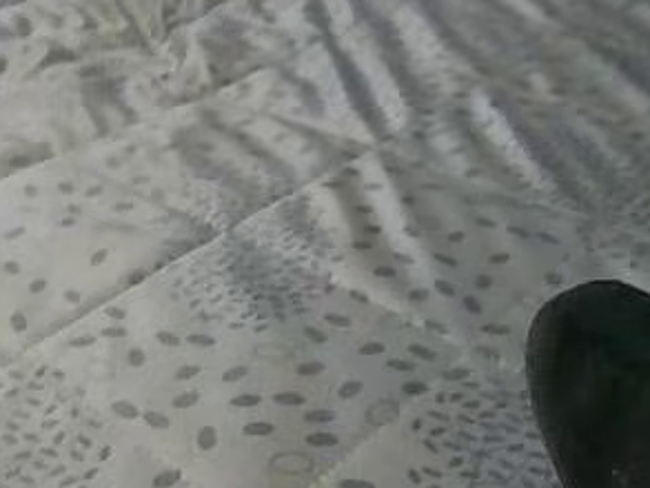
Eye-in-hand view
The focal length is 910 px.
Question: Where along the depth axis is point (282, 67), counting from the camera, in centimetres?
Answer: Approximately 47.8 cm.

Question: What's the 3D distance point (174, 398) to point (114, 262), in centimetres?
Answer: My estimate is 7.6 cm.

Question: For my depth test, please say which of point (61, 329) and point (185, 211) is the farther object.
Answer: Looks like point (185, 211).

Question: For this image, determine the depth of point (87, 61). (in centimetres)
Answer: It's roughly 47.8 cm from the lens.

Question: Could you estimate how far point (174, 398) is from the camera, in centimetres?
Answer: 26.1 cm from the camera.

